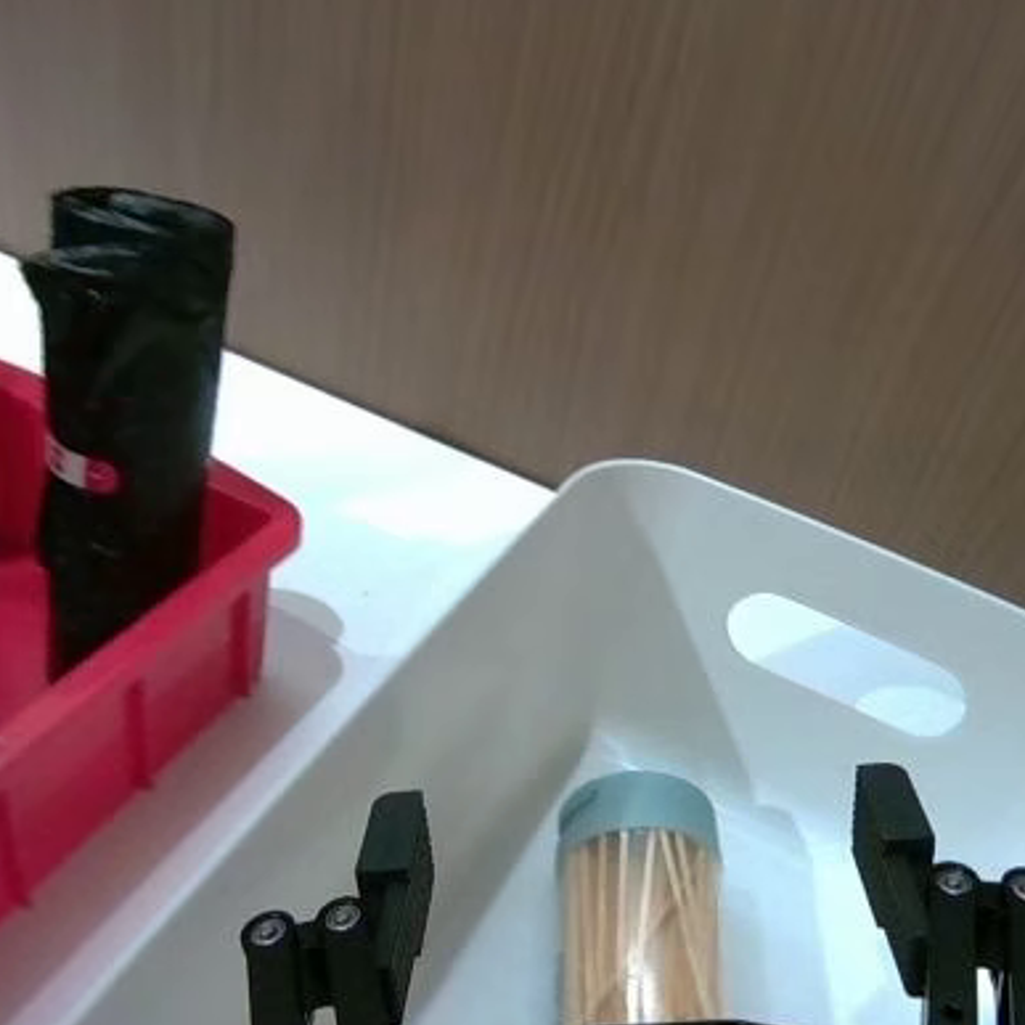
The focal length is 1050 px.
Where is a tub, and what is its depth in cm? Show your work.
Position in the image: (629, 920)
Endpoints: (560, 902), (719, 899)
Apparent span = sqrt((719 - 560)^2 + (902 - 899)^2) = 159 px
Actual span ≈ 4.5 cm
Distance = focal length * actual span / apparent span = 1050 * 4.5 / 159 = 29.7 cm
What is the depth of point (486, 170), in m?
0.443
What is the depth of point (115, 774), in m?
0.305
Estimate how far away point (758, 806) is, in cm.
36.6
